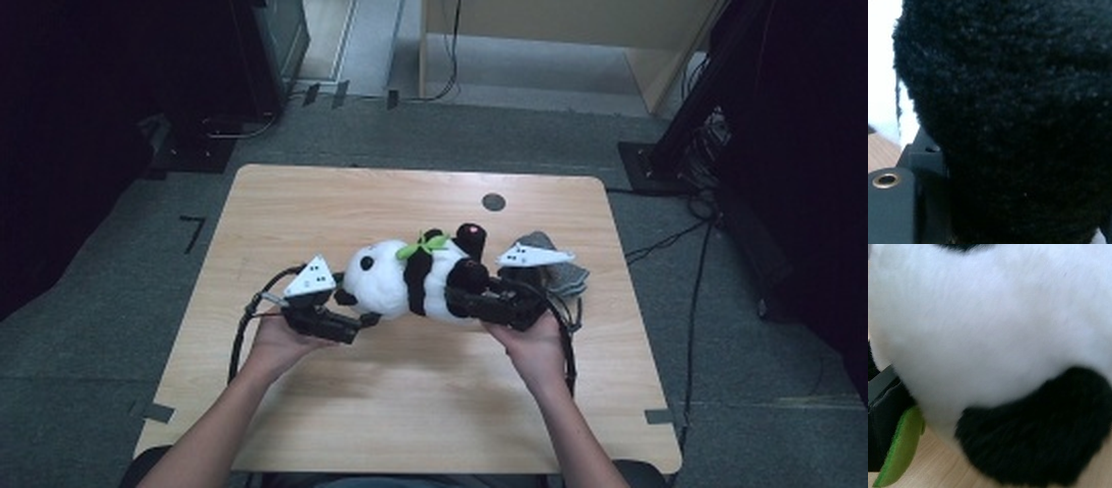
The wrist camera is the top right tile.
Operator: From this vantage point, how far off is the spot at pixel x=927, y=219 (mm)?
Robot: 78 mm
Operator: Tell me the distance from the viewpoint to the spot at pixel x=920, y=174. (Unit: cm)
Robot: 7.7 cm
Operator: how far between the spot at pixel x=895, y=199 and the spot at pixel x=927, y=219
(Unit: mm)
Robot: 16 mm
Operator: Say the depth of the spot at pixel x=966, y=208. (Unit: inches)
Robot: 2.9 in
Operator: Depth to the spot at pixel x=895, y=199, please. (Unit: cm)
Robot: 6.5 cm
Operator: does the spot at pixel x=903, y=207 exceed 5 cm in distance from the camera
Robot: yes
